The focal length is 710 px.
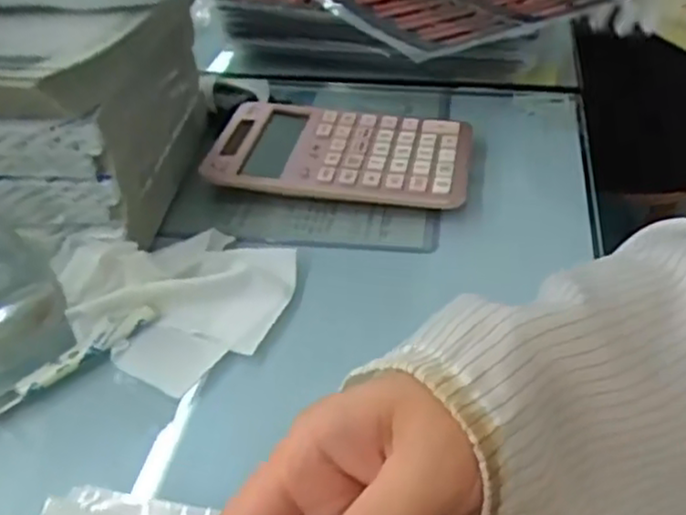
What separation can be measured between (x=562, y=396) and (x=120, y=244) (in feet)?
0.87

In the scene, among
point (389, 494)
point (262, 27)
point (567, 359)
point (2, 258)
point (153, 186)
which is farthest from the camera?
point (262, 27)

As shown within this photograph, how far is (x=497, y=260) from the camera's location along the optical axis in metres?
0.62

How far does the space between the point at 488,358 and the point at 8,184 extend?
11.27 inches

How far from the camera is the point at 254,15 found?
0.60m

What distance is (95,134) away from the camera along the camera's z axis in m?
0.37

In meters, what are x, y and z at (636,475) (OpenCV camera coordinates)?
(0.105, 0.078, 0.252)

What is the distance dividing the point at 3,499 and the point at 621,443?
41.5 centimetres

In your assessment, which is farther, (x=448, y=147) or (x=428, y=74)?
(x=428, y=74)

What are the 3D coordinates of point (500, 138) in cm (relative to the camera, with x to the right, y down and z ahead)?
(12.1, -9.1, 54.3)

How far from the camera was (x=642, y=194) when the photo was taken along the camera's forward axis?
3.281 feet

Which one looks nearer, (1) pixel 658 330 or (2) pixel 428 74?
(1) pixel 658 330

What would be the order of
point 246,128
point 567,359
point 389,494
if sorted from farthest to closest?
point 246,128
point 567,359
point 389,494

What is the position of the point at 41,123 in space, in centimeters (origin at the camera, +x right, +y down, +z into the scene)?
(-15.1, -6.7, 36.2)

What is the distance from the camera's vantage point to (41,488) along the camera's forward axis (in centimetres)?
49.3

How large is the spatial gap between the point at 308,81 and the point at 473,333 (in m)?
0.41

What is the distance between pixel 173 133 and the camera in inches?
19.60

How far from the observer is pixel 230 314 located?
1.257ft

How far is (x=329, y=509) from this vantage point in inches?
8.64

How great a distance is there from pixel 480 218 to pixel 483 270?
5.7cm

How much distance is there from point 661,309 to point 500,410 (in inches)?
4.38

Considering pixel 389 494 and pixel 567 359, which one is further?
pixel 567 359

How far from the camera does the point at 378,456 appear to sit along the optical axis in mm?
218
